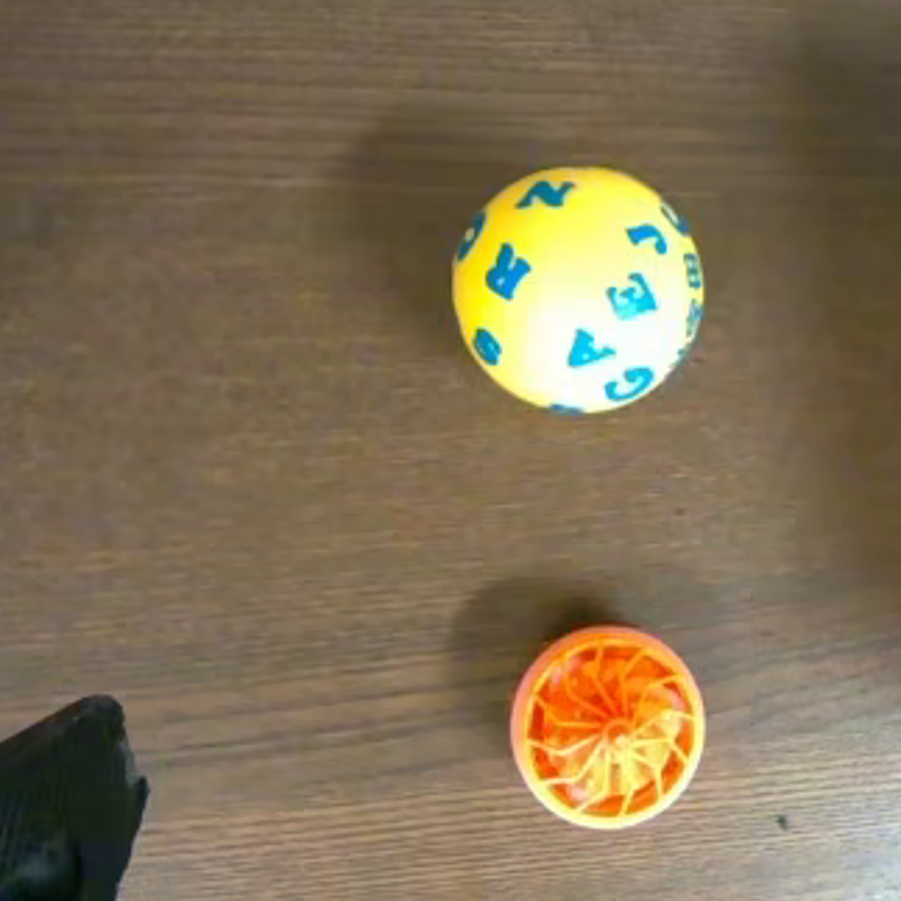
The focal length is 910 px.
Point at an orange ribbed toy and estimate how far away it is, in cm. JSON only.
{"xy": [606, 732], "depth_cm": 23.3}
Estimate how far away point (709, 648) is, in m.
0.271
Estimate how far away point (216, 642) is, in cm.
25.3
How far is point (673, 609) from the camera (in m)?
0.272
